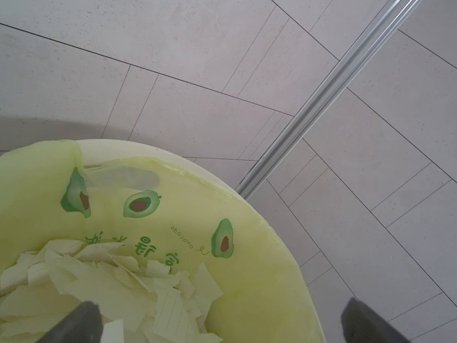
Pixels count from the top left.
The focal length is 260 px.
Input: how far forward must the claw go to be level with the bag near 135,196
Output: About 15.5 centimeters
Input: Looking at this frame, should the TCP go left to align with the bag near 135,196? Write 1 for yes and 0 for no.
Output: 1
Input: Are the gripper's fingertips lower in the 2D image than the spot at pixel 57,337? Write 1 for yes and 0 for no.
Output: 0
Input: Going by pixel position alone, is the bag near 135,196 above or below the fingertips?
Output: Above
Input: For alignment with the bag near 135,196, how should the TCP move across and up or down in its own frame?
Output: Left: 8.9 centimeters and down: 5.8 centimeters
